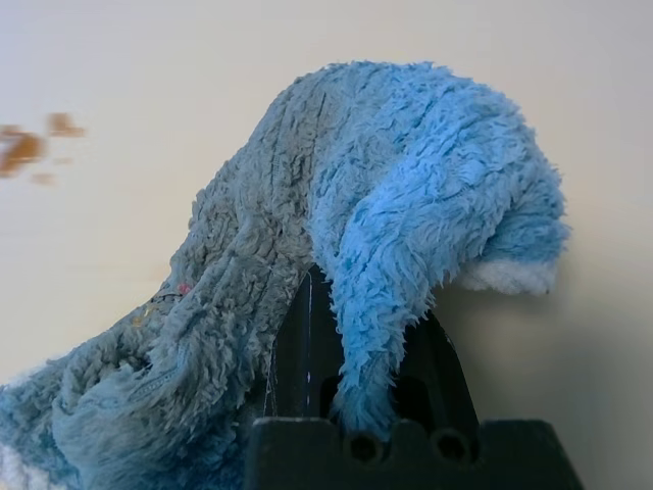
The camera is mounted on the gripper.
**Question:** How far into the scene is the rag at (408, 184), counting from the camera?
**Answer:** 8.6 cm

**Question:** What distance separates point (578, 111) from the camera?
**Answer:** 13.6 cm

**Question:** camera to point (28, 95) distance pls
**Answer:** 20.3 cm

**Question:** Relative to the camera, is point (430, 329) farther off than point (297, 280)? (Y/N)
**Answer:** N

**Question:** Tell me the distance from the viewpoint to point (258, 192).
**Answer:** 11.6 cm

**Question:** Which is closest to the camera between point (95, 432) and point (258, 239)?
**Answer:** point (95, 432)

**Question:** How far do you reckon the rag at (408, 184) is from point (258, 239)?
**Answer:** 4.6 cm

